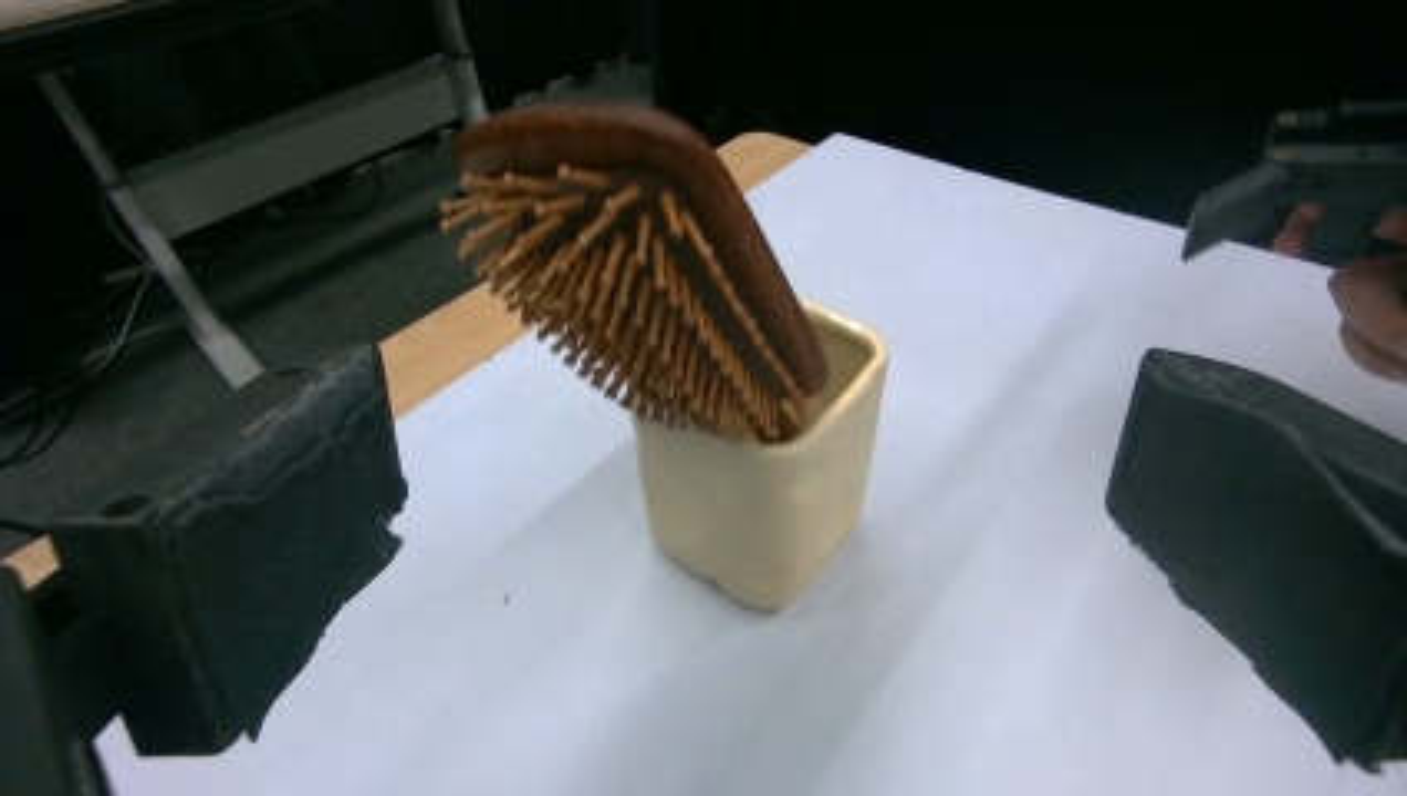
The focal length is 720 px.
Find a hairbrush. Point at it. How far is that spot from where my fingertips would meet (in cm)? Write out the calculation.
Where the fingertips would meet: at (769, 439), depth ≈ 11.2 cm
Hairbrush: at (612, 240), depth ≈ 17.1 cm
Ahead = object depth − fingertip depth = 17.1 − 11.2 = 5.9 cm
Right of the fingertips ≈ -3.2 cm
Down from the fingertips ≈ -4.4 cm
Straight-line distance = √(ahead² + right² + down²) = √(5.9² + (-3.2)² + (-4.4)²) = 8.0 cm
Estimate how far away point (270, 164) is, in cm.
146.3
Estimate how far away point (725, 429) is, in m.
0.233
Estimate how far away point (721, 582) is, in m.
0.315
